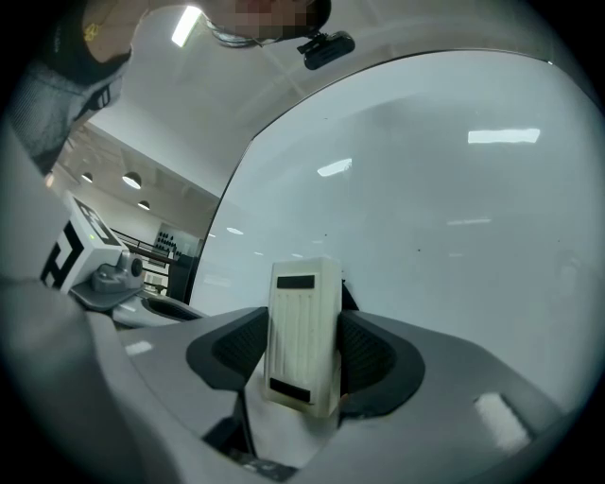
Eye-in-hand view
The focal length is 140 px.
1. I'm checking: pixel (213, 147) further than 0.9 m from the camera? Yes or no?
yes
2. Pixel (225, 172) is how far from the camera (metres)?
approx. 2.350 m
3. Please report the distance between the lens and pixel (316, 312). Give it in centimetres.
approx. 8.4 cm
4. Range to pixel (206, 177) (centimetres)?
approx. 212.1 cm
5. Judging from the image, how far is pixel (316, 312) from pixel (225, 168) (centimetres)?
approx. 300.6 cm
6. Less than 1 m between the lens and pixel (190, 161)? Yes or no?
no
